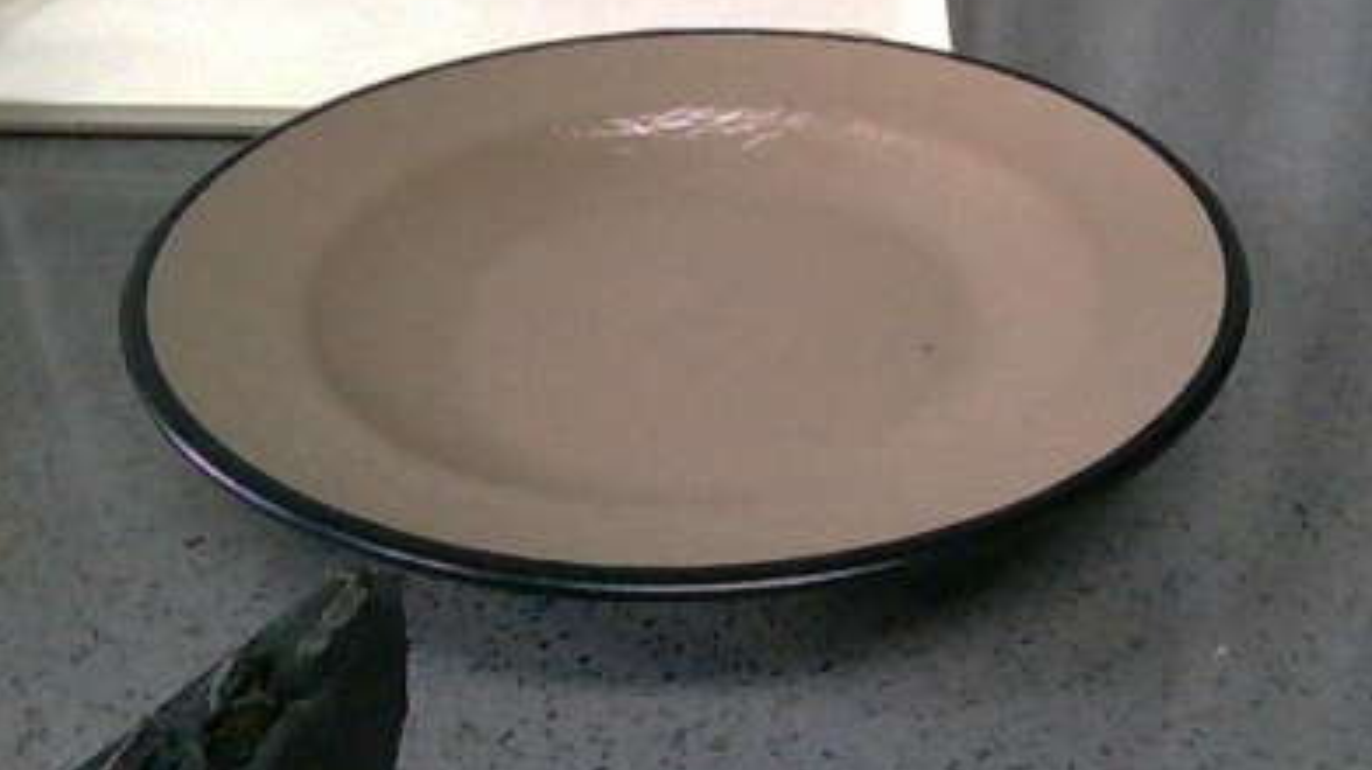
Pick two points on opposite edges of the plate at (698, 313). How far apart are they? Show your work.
True span ≈ 21.0 cm
Edges: (124, 313), (1244, 313)
Apparent span = 1244 - 124 = 1120 px
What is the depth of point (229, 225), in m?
0.294
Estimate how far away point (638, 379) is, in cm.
30.0
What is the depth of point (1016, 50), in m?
0.522
